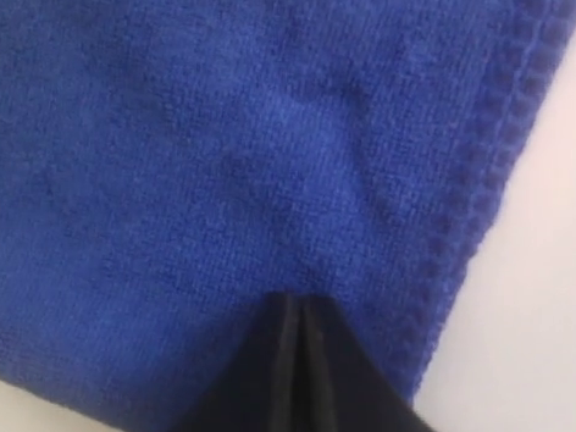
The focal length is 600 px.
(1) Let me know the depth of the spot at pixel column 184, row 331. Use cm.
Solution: 12.5 cm.
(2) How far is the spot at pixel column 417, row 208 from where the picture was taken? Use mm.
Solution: 117 mm.
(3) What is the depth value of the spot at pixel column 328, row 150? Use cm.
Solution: 11.8 cm.
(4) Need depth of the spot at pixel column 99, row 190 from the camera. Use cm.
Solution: 12.5 cm.
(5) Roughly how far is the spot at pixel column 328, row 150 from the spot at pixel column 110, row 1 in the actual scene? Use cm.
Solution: 5.2 cm.
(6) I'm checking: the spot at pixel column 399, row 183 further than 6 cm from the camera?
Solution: Yes.
